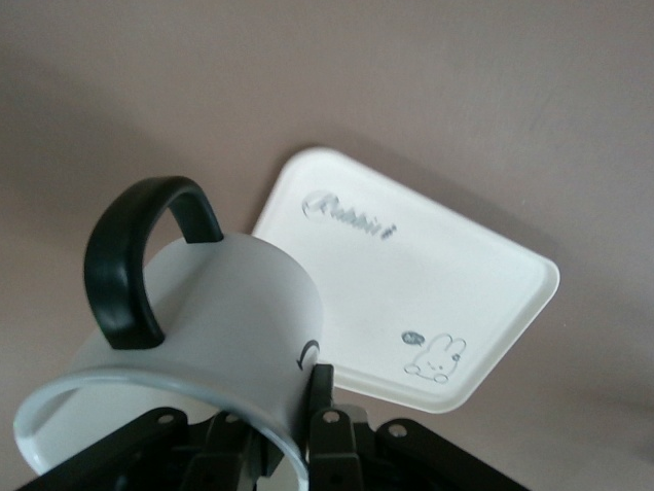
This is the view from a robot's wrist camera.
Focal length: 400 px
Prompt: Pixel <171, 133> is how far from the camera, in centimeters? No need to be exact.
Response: 30 centimeters

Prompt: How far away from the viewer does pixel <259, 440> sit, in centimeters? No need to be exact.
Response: 11 centimeters

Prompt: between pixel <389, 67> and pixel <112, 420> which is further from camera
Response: pixel <389, 67>

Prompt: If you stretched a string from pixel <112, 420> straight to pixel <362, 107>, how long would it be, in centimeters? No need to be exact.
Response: 26 centimeters

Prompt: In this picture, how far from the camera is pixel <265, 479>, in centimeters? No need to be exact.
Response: 9 centimeters

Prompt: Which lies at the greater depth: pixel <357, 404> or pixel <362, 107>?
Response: pixel <357, 404>

